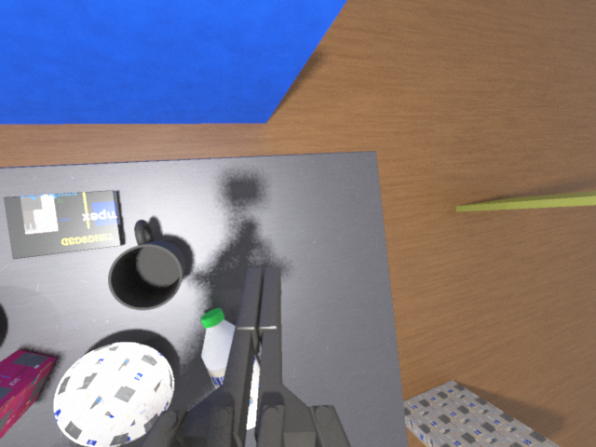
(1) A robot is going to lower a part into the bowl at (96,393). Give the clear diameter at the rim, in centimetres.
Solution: 12.4
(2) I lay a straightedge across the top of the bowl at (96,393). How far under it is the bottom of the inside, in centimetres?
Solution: 3.7
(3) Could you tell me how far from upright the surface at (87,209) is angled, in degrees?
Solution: 90
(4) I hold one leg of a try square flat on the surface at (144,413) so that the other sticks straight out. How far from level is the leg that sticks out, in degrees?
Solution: 39
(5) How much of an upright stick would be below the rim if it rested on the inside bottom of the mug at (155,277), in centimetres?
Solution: 9.0
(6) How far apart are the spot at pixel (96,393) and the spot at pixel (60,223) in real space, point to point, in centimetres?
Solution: 22.7
